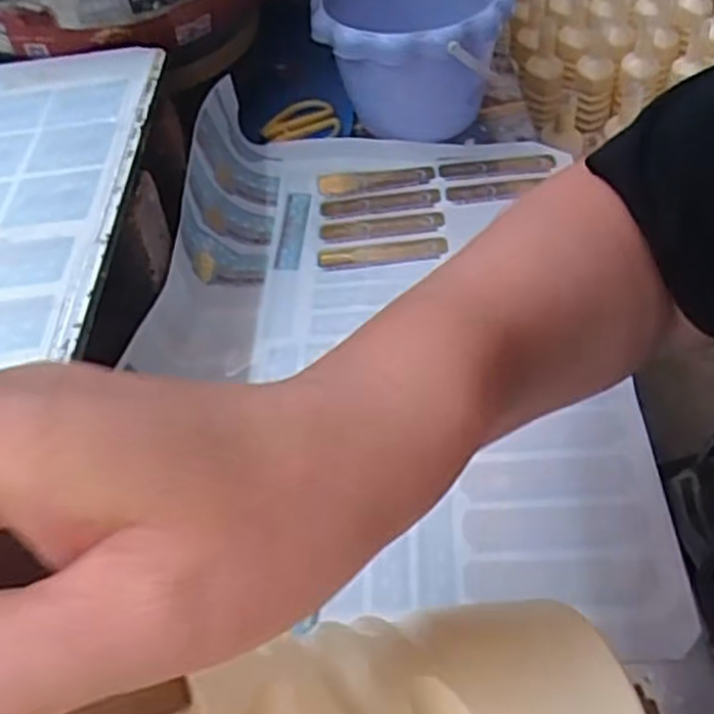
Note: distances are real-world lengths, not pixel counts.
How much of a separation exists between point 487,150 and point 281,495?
21.05 inches

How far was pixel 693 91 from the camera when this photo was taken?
12.29 inches

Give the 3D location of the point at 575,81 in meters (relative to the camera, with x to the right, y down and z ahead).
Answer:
(0.417, -0.525, 1.453)

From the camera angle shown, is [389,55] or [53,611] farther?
[389,55]

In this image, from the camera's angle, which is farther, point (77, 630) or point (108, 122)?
point (108, 122)

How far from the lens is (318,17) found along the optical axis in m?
0.598

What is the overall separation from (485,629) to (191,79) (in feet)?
1.642

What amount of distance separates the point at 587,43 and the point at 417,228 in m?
1.107

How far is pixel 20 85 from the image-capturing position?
0.532m

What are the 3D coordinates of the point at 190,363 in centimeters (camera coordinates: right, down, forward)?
(-10.6, 0.3, 52.1)

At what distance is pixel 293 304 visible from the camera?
21.96 inches

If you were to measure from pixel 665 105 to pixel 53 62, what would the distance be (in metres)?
0.419

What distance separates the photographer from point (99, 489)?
0.503ft

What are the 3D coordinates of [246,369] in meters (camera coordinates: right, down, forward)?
(-0.071, 0.007, 0.522)

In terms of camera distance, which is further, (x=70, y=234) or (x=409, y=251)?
(x=409, y=251)

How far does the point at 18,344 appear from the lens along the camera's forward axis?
1.231ft

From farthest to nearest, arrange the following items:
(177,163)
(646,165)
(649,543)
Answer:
(177,163) > (649,543) > (646,165)

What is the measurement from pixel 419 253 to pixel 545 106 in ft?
3.271

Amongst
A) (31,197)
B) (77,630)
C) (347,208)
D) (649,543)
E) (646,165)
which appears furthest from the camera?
(347,208)

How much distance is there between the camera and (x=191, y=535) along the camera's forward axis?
0.516 ft

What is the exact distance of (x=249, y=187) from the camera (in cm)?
62.9

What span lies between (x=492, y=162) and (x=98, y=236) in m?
0.343

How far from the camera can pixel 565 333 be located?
10.77 inches
